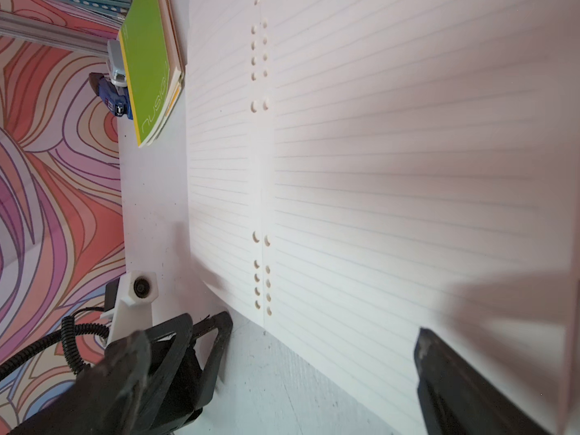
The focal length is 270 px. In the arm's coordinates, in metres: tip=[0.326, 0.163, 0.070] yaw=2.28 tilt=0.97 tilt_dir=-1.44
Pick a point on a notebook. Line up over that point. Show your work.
Notebook: at (395, 76)
Where the gripper would land: (378, 305)
Gap right in the image: about 0.012 m
Gap up in the image: about 0.097 m
Image right, in the arm's axes = (cos(yaw), sin(yaw)) = (cos(2.28), sin(2.28)) = (-0.651, 0.759)
Image up, in the arm's axes = (-sin(yaw), cos(yaw)) = (-0.759, -0.651)
Move = gap right * image right + gap up * image up = 0.012 * (-0.651, 0.759) + 0.097 * (-0.759, -0.651) = (-0.081, -0.054) m
New position = tip + move = (0.326, 0.163) + (-0.081, -0.054) = (0.245, 0.109) m
Distance to move = sqrt((-0.081)^2 + (-0.054)^2) = 0.097 m
Lined up already (within 0.02 m)? 0.097 >= 0.02, so no
